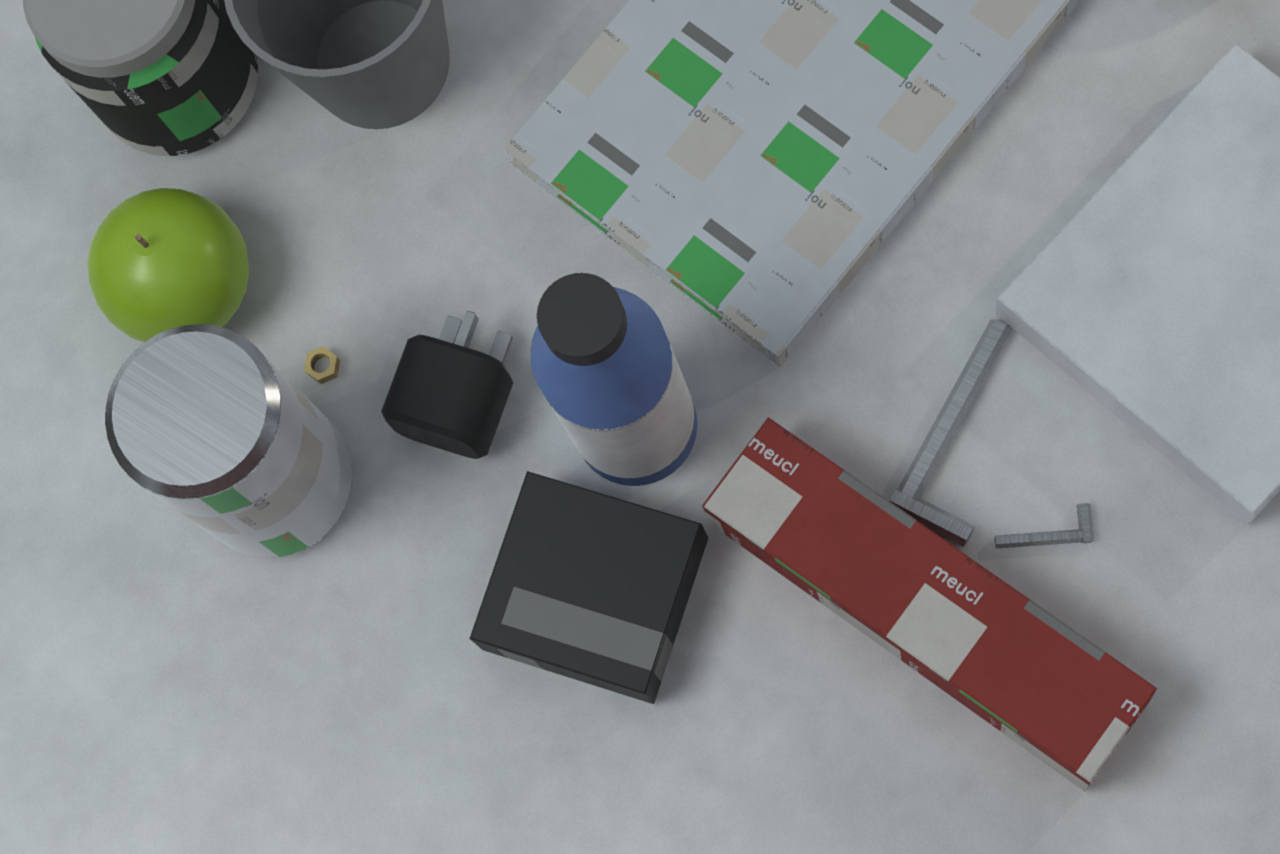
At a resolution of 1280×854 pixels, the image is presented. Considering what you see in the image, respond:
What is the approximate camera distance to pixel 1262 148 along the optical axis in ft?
3.23

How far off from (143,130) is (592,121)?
0.609ft

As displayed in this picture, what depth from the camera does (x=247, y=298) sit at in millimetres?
1047

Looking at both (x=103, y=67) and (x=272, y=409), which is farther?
(x=103, y=67)

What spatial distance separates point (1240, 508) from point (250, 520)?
37.9cm

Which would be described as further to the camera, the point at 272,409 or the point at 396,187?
the point at 396,187

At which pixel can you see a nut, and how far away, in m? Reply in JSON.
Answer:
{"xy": [315, 357], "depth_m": 1.033}

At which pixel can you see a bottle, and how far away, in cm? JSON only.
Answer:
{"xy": [612, 380], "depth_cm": 88.3}

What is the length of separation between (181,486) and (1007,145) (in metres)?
0.37

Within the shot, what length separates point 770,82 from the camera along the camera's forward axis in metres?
1.02

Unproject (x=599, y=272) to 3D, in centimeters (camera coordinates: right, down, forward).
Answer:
(-1.7, -6.4, 103.1)

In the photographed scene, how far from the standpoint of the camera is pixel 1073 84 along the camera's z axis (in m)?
1.03

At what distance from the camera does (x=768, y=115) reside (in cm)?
102.1

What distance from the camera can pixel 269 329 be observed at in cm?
104.3

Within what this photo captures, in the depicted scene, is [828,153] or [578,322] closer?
[578,322]

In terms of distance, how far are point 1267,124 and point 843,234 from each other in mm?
173

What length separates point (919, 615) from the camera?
94.3 centimetres

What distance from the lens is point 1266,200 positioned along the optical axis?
0.98 meters

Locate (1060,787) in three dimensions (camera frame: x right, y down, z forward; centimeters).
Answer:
(16.2, 13.9, 95.9)
